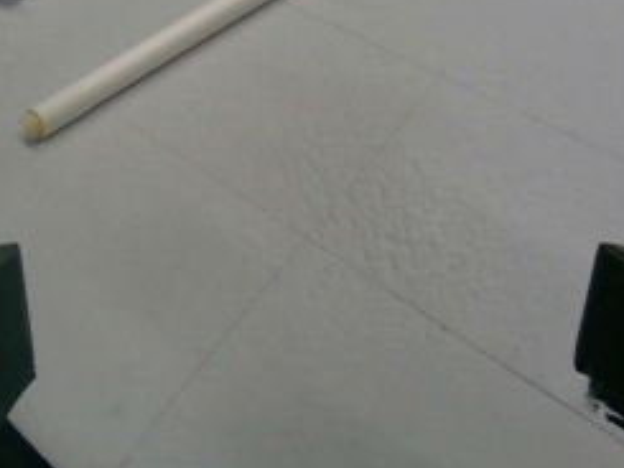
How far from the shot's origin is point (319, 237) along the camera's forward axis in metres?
0.199

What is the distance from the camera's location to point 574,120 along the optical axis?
0.727ft

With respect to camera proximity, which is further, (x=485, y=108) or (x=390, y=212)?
(x=485, y=108)

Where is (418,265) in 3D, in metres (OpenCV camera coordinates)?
(0.036, 0.011, 0.194)

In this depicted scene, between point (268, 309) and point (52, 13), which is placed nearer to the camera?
point (268, 309)

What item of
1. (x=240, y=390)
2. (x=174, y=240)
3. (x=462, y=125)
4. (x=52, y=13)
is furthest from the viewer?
(x=52, y=13)

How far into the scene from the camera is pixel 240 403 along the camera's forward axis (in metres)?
0.173

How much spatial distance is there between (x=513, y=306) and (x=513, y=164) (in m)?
0.056

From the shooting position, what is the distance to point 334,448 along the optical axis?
167mm

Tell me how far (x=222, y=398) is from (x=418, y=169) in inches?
4.29

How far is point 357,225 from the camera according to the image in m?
0.201

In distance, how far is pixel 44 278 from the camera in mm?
191

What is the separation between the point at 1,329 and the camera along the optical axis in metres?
0.076

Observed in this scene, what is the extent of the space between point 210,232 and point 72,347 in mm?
62

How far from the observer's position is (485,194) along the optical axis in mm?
207

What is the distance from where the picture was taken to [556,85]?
230mm

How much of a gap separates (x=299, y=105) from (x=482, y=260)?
93 millimetres

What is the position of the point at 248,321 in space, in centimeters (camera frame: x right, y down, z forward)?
(-2.2, 2.9, 18.5)

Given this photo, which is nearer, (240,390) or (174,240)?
(240,390)

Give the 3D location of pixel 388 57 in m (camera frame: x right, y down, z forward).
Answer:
(0.032, -0.075, 0.238)

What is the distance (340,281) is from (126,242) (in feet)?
0.259

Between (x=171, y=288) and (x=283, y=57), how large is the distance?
11.3cm

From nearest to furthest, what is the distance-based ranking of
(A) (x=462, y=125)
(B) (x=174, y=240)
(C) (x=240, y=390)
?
(C) (x=240, y=390), (B) (x=174, y=240), (A) (x=462, y=125)
